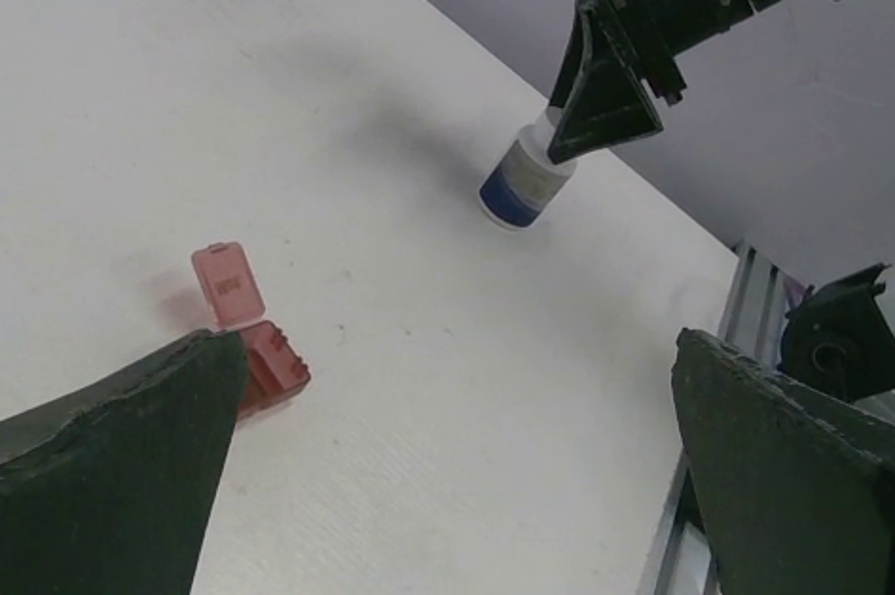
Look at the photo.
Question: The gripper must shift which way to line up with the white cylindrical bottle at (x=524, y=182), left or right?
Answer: right

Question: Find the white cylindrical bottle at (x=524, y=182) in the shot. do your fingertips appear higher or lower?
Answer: lower

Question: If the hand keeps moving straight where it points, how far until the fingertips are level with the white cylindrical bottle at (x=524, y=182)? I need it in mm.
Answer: 302

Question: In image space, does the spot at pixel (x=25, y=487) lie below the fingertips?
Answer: yes

